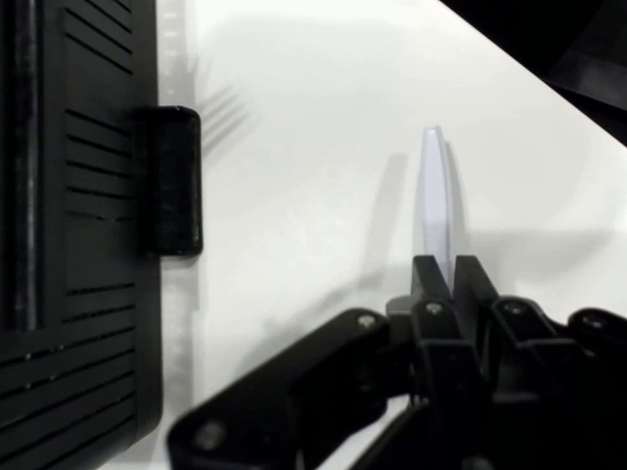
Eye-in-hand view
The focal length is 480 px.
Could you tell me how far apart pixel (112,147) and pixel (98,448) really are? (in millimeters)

126 mm

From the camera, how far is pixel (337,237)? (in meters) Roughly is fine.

0.24 m

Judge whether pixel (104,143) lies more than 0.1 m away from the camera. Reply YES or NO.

YES

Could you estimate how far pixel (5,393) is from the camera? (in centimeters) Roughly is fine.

16 cm

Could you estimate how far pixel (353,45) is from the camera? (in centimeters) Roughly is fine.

24 cm

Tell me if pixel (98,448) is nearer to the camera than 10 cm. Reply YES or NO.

NO

